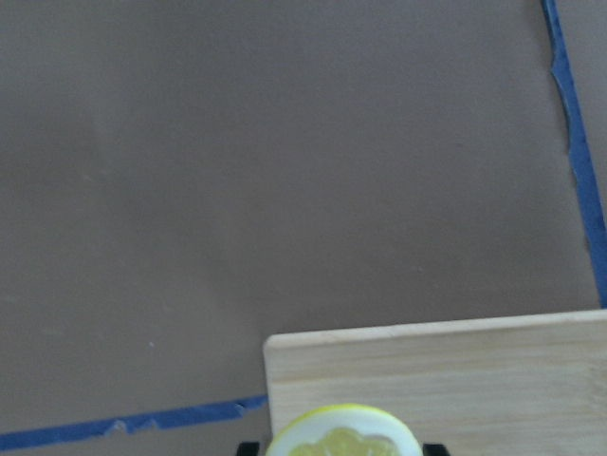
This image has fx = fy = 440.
Question: How far does the camera sit from point <422, 205>?
Answer: 23.1cm

Question: Of point <238, 404> and point <482, 374>, which has the smaller depth?
Answer: point <482, 374>

Question: hey which is further back, point <63, 122> or point <581, 16>
Answer: point <63, 122>

Question: Please compute the straight-line distance between point <581, 16> and point <422, 205>.
Answer: 12.5cm

